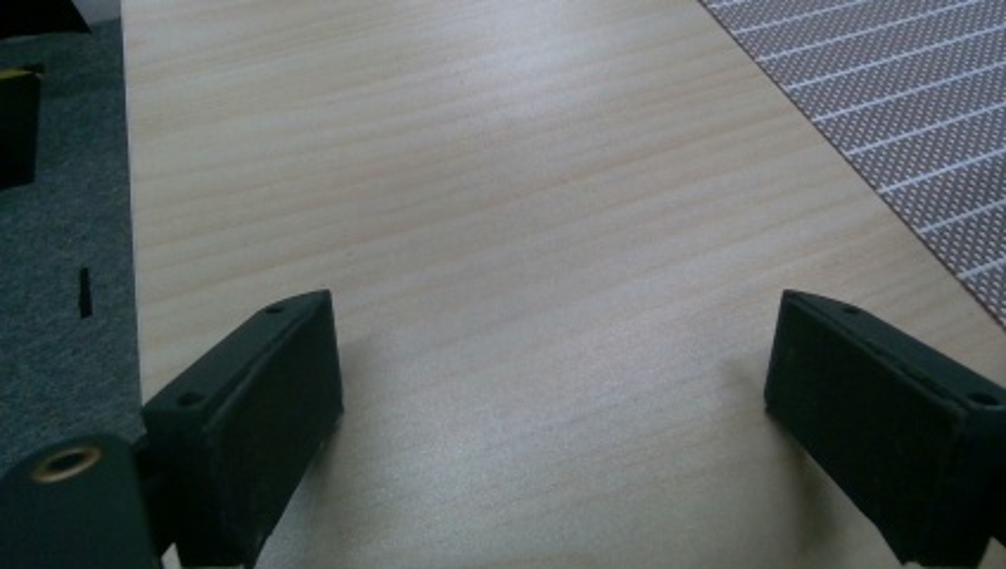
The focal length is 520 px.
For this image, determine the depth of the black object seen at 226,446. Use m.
0.063 metres
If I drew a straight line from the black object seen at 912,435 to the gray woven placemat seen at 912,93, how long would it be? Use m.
0.121 metres
